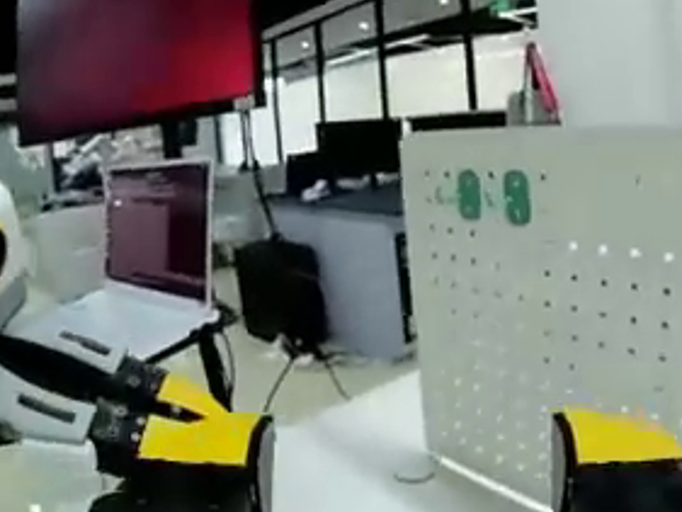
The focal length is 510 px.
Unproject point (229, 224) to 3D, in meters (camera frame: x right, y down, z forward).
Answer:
(-1.132, -0.297, 5.111)

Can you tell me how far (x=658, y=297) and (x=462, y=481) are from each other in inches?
12.49

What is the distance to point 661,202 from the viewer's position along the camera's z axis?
290 mm

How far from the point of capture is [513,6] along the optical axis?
10.865 feet

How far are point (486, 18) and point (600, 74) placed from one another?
63.10 inches

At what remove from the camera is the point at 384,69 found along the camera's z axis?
4575mm

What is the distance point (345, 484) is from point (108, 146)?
174.27 inches

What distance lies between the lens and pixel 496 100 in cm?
364.7

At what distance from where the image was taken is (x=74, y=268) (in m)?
3.664

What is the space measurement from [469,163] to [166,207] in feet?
1.903

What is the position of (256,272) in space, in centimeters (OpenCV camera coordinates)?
(-46.5, 9.9, 279.2)

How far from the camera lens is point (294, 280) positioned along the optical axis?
262.6 centimetres

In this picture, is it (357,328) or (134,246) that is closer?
(134,246)

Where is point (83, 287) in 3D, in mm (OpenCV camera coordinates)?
(-2048, 310, 3724)

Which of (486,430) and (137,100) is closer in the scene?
(486,430)

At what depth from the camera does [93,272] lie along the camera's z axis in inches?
147.87

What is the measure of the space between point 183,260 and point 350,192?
2.192 metres

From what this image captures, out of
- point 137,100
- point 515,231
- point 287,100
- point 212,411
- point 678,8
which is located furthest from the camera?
point 287,100

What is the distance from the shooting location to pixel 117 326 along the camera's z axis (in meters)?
0.778

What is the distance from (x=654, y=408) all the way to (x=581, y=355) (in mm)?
76

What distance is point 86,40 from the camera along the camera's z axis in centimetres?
71.7

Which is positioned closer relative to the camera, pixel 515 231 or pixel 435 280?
pixel 515 231

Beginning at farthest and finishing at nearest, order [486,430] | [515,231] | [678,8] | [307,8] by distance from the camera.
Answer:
[307,8] → [678,8] → [486,430] → [515,231]
